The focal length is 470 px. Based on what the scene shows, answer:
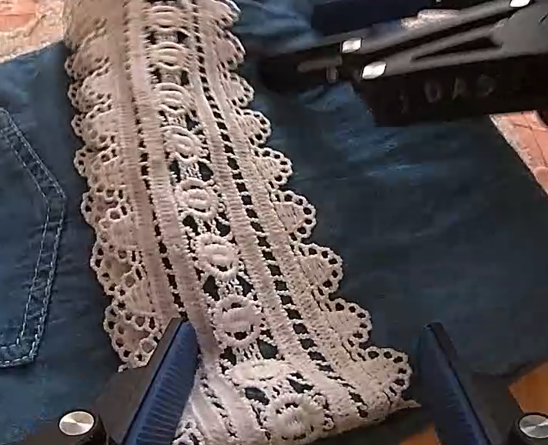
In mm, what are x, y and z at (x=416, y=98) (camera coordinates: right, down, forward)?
(39, -34, 123)

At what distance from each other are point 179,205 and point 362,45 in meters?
0.077

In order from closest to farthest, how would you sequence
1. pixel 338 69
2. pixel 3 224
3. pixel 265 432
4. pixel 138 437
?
pixel 138 437
pixel 265 432
pixel 3 224
pixel 338 69

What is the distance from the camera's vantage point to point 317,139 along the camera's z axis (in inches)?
6.57

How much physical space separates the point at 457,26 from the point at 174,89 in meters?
0.095

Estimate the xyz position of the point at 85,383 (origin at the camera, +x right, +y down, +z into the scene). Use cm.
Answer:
(-5.1, 4.3, 11.5)

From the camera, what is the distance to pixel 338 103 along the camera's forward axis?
0.179 meters

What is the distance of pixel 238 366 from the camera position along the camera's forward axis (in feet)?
0.393

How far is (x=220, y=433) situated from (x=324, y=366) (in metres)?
0.034

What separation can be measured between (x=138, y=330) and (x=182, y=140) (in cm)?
6.1

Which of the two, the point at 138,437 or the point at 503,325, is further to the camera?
the point at 503,325

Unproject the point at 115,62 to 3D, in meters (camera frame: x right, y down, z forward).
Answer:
(-0.058, -0.057, 0.157)

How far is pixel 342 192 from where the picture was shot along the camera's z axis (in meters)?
0.158

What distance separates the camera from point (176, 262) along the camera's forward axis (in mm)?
128

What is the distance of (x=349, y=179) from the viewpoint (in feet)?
0.530

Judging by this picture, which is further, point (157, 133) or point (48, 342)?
point (157, 133)

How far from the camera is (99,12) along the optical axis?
0.541 ft

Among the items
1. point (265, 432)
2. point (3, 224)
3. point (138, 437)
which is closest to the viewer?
point (138, 437)

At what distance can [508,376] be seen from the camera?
137 mm

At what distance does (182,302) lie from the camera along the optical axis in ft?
0.408

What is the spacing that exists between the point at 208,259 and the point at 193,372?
0.107 feet

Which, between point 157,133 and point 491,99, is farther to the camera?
point 157,133

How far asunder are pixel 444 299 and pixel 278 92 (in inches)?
3.79
